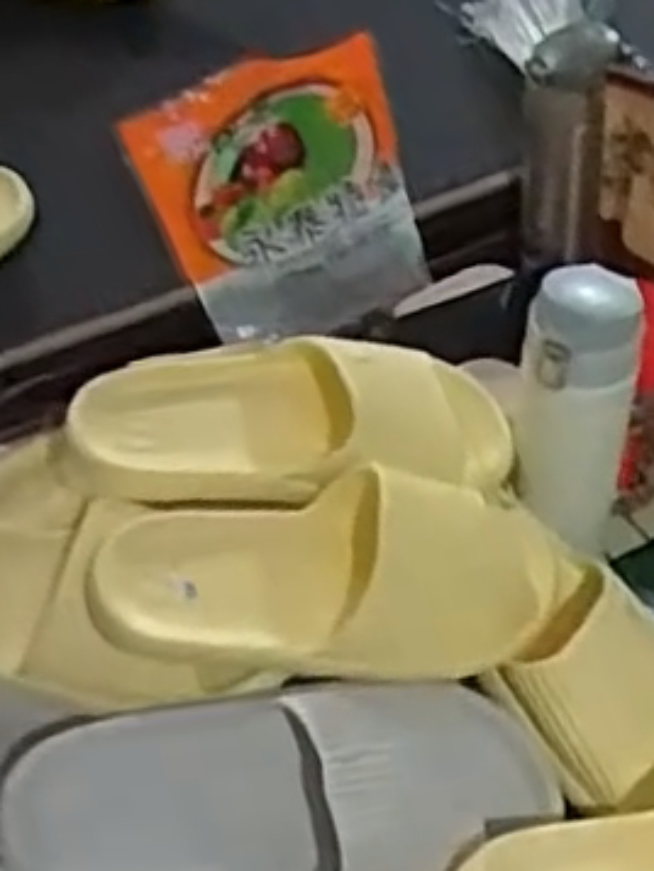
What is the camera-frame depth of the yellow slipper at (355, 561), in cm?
77.1
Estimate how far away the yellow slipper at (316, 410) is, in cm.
83.5
